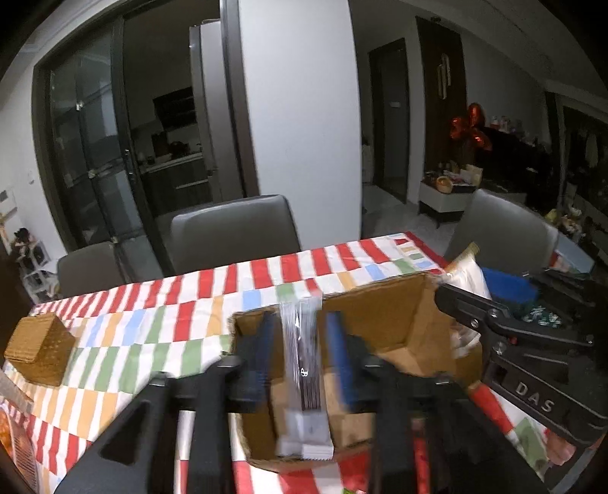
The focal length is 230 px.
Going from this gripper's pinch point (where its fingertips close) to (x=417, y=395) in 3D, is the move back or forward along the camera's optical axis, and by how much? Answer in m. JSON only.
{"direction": "back", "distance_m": 0.069}

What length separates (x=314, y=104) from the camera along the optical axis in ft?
3.379

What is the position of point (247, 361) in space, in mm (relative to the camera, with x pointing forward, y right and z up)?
(82, -20, -39)

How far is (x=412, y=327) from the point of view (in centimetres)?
30.0

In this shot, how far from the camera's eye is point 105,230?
1.221m

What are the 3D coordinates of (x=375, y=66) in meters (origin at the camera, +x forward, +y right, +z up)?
(2.340, 1.052, 2.717)

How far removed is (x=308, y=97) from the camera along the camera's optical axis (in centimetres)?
100.0

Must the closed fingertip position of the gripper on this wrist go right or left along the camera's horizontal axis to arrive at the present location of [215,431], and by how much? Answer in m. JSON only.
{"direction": "left", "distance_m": 0.022}

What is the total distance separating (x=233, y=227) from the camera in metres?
0.649

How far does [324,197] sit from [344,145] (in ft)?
1.079

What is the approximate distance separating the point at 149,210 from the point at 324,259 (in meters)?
1.282

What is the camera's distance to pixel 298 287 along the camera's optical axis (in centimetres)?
48.2

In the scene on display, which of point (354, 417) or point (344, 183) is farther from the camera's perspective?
point (344, 183)

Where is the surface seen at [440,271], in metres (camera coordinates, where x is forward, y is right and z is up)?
(0.469, 0.320, -0.030)

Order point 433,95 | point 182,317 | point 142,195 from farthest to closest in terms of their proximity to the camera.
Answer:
1. point 433,95
2. point 142,195
3. point 182,317

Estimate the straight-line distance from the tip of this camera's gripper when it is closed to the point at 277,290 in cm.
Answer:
35.1

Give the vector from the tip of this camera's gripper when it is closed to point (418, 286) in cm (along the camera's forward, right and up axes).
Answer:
(13.0, 14.5, 0.1)

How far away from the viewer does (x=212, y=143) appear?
4.095 feet

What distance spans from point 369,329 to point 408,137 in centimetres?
269.8

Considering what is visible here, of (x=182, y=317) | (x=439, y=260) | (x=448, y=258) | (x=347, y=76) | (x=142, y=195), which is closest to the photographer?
(x=182, y=317)

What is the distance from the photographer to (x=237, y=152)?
1133 mm

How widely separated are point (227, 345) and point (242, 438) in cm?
26.2

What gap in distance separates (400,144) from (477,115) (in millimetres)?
1176

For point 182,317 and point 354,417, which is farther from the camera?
point 182,317

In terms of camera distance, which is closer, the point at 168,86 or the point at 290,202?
the point at 290,202

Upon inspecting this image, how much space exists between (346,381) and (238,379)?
1.49 inches

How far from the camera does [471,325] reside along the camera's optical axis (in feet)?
0.326
